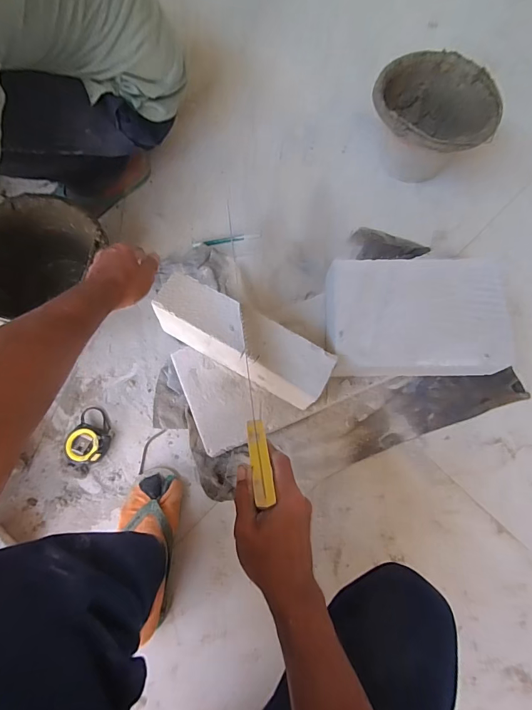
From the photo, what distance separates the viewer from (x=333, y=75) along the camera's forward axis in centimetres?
98.0

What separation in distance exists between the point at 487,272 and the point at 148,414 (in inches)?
26.61

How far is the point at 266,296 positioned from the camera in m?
0.809

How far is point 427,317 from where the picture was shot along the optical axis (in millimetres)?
631

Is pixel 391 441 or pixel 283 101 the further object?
pixel 283 101

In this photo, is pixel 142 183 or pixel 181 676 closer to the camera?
pixel 181 676

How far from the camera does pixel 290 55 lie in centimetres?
100.5

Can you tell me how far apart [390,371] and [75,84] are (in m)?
0.671

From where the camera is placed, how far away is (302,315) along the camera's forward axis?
0.757 m

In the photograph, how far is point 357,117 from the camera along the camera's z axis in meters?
0.948

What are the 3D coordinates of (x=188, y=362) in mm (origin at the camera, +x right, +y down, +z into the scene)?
(-140, 13, 697)

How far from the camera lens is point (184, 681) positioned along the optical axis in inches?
24.73

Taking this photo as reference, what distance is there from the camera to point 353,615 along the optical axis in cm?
46.8

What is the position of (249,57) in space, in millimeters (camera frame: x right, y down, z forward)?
(-43, -762, 991)

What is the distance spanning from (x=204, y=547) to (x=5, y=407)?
525 mm

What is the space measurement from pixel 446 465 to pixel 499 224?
55.5cm

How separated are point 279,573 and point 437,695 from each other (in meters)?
0.248

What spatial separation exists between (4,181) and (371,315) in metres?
0.880

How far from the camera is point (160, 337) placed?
0.791 meters

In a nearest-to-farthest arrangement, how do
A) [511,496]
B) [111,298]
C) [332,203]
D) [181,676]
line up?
[111,298], [181,676], [511,496], [332,203]

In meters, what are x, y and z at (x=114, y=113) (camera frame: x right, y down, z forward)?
(-0.259, -0.413, 0.661)

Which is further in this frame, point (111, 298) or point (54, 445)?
point (54, 445)

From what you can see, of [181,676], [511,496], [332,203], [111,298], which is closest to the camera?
[111,298]
